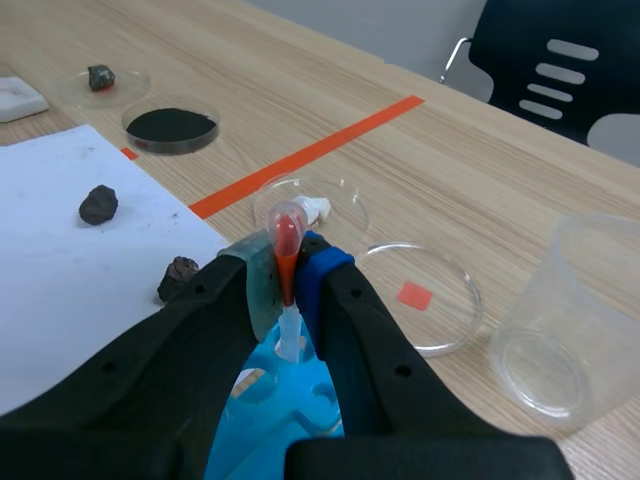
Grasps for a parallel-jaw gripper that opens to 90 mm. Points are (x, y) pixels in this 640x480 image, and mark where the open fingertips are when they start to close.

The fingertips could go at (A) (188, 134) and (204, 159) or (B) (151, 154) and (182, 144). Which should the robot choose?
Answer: A

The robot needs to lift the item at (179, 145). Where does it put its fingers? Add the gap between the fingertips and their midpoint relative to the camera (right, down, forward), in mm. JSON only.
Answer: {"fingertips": [[178, 135], [202, 160]], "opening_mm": 48, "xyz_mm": [-123, -81, 352]}

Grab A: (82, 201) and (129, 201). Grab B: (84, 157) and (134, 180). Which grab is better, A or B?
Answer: A

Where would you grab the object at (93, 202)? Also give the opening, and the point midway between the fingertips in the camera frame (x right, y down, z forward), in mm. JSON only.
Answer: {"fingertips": [[55, 206], [145, 214]], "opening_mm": 65, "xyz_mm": [-165, -20, 284]}

